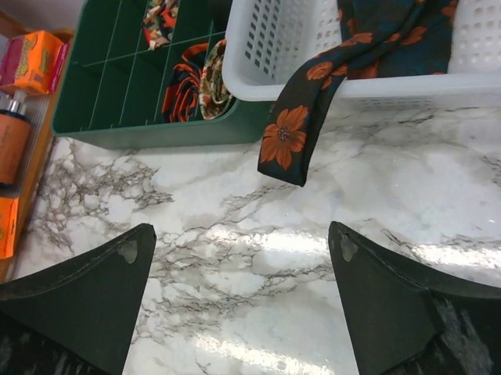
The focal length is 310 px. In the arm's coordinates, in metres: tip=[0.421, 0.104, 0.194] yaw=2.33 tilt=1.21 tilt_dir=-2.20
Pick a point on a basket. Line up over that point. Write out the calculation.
Basket: at (274, 35)
Where the gripper would land: (327, 256)
Gap right in the picture ≈ -0.021 m
Gap up in the picture ≈ 0.221 m
Picture right, in the arm's axes = (cos(yaw), sin(yaw)) = (cos(2.33), sin(2.33)) = (-0.688, 0.725)
Picture up, in the arm's axes = (-sin(yaw), cos(yaw)) = (-0.725, -0.688)
Move = gap right × picture right + gap up × picture up = -0.021 × (-0.688, 0.725) + 0.221 × (-0.725, -0.688) = (-0.146, -0.167) m
Target = tip + move = (0.421, 0.104) + (-0.146, -0.167) = (0.275, -0.063) m
Distance to move = √((-0.146)² + (-0.167)²) = 0.222 m
Lined up already (within 0.02 m)? 0.222 ≥ 0.02, so no
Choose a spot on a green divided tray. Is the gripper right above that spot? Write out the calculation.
Green divided tray: at (115, 82)
Where the gripper would land: (327, 256)
Gap right in the picture ≈ -0.266 m
Gap up in the picture ≈ 0.251 m
Picture right, in the arm's axes = (cos(yaw), sin(yaw)) = (cos(2.33), sin(2.33)) = (-0.688, 0.725)
Picture up, in the arm's axes = (-sin(yaw), cos(yaw)) = (-0.725, -0.688)
Move = gap right × picture right + gap up × picture up = -0.266 × (-0.688, 0.725) + 0.251 × (-0.725, -0.688) = (0.001, -0.366) m
Target = tip + move = (0.421, 0.104) + (0.001, -0.366) = (0.422, -0.262) m
Distance to move = √(0.001² + (-0.366)²) = 0.366 m
Lined up (within 0.02 m)? 0.366 ≥ 0.02, so no
